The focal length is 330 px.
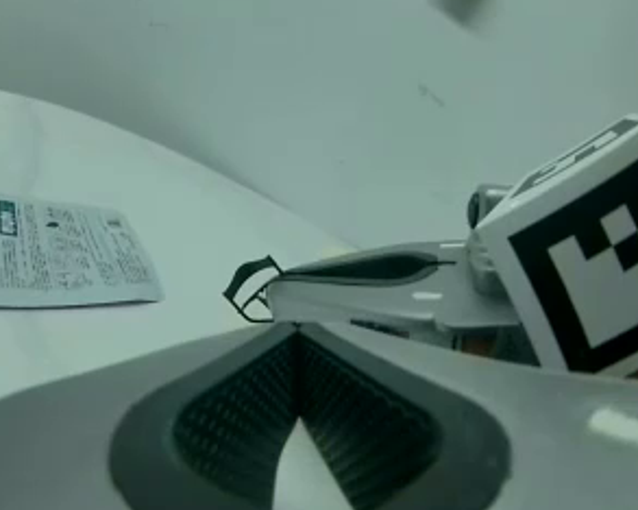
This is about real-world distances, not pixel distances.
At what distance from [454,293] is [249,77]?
516 mm

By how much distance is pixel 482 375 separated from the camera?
0.260 ft

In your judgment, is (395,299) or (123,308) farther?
(123,308)

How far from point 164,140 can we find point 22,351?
1.641ft

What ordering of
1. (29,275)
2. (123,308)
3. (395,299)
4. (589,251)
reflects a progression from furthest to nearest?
1. (123,308)
2. (29,275)
3. (395,299)
4. (589,251)

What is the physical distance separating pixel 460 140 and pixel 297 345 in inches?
21.92

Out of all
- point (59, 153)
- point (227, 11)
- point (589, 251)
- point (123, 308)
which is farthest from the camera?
point (227, 11)

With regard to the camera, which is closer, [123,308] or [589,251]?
[589,251]

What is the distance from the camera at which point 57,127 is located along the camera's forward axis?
313mm

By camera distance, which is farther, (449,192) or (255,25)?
(449,192)

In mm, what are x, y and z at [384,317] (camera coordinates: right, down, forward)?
(25, 24, 128)

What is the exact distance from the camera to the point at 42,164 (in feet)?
0.801

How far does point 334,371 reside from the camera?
0.314 feet

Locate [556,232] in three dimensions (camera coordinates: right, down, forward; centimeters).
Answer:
(6.4, -0.3, 8.1)

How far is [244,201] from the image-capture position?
0.498 metres

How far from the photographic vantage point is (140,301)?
0.211m

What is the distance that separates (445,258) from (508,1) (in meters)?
0.609

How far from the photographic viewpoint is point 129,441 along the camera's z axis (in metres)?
0.053

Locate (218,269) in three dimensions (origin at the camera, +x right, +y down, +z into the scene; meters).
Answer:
(-0.093, 0.015, 0.304)

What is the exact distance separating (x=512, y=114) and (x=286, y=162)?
43.2cm

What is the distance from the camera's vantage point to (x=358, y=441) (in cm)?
9.0

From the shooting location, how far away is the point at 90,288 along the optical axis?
0.186 metres

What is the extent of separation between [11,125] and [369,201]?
0.541 m
